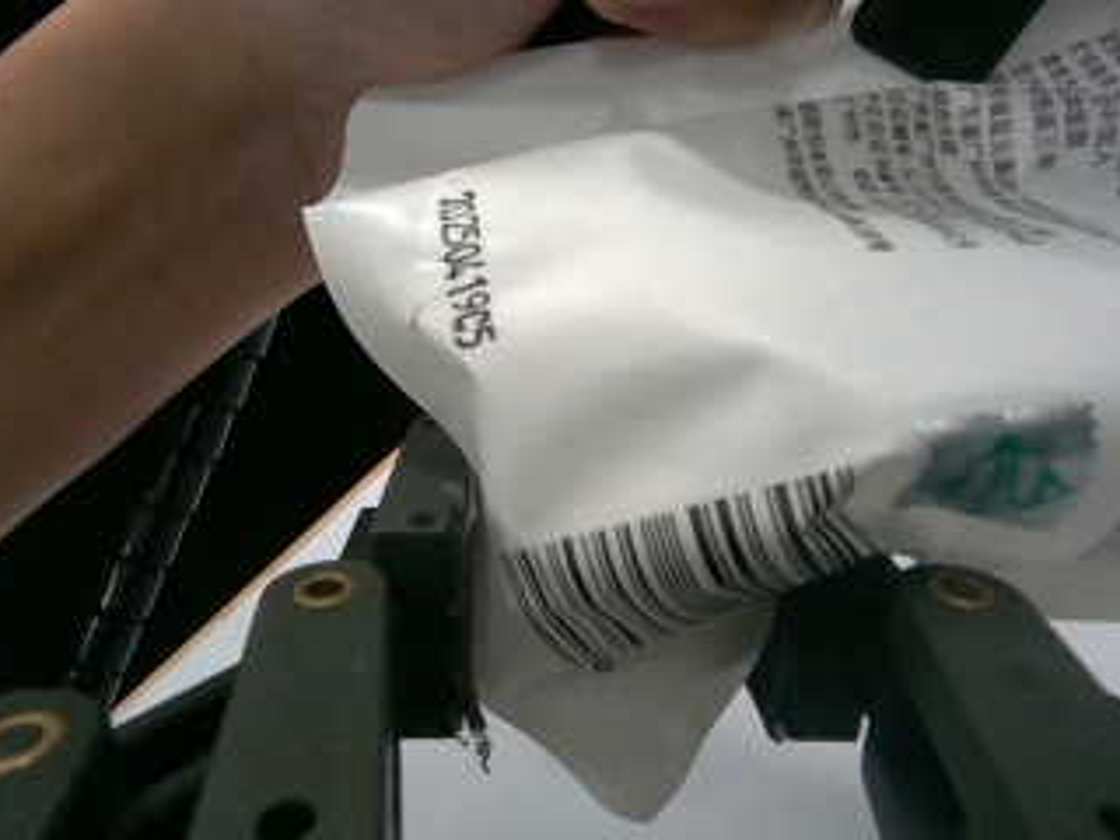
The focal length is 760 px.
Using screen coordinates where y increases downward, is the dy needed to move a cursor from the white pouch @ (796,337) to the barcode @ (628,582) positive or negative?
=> positive
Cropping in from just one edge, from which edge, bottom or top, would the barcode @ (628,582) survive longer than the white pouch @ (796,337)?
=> top
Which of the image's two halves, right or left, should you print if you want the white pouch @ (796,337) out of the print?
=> left
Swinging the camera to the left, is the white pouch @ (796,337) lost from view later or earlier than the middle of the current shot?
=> earlier
